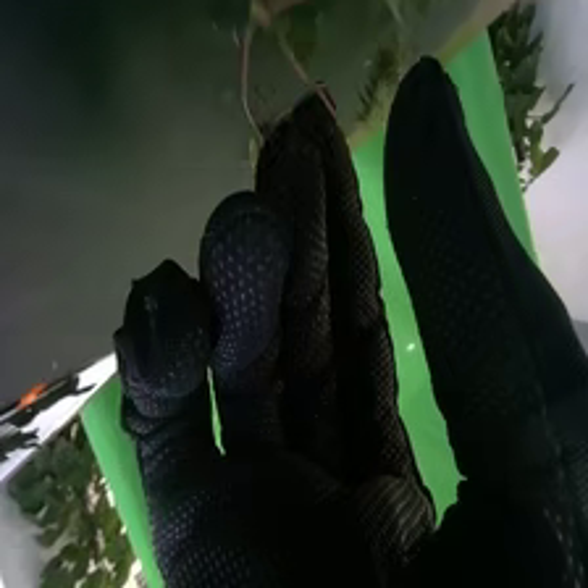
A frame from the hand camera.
Question: At what distance from the camera does the point at 135,497 appear? Report lengths in meters. Roughly is fine.
Answer: 1.3 m

Question: Now find how far the point at 95,413 is from the point at 135,497. Report lengths in meters. Roughly is fine.
Answer: 0.3 m

Question: What depth would a depth sensor at the camera report for the point at 137,486? Report lengths in meters. Roughly is fine.
Answer: 1.3 m

Question: Depth estimate for the point at 518,32, please. Report lengths in meters. Roughly is fine.
Answer: 2.2 m

Question: Which is at less depth: the point at 66,481 or the point at 95,413?
Answer: the point at 95,413

Question: Calculate the distance from the point at 66,481 to the point at 137,486. Report lengths in meters. Roughly is fine.
Answer: 1.7 m

Question: Is the point at 66,547 nearer to the camera than the point at 114,452, or the other way round?
Answer: the point at 114,452

